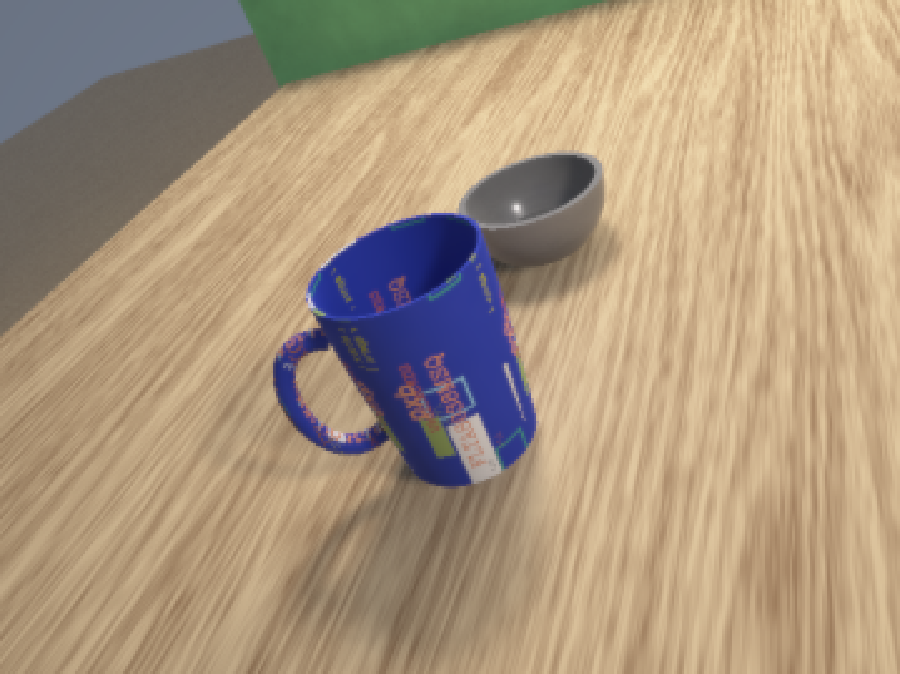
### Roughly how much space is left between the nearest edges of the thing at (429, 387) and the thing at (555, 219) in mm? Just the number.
96

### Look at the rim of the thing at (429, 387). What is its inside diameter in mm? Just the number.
75

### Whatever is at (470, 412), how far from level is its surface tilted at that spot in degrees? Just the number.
86

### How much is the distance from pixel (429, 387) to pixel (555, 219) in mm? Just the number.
177

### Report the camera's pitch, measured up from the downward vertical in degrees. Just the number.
58

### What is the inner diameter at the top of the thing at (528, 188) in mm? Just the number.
84

